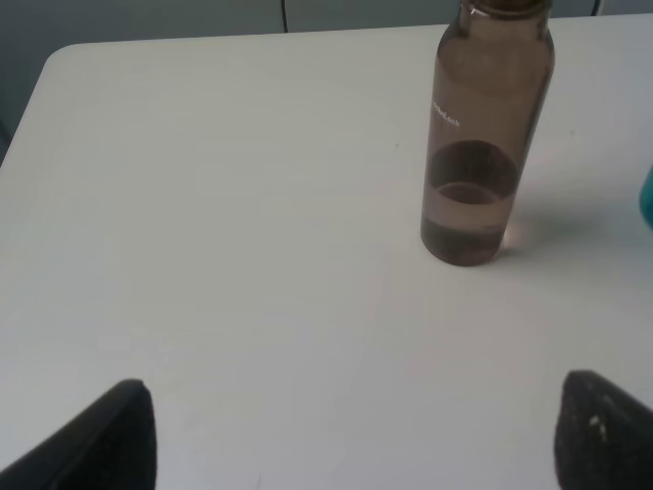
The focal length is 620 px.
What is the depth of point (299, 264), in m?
0.46
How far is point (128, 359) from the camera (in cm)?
41.5
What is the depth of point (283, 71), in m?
0.61
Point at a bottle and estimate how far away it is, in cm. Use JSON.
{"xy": [495, 60], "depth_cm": 33.4}
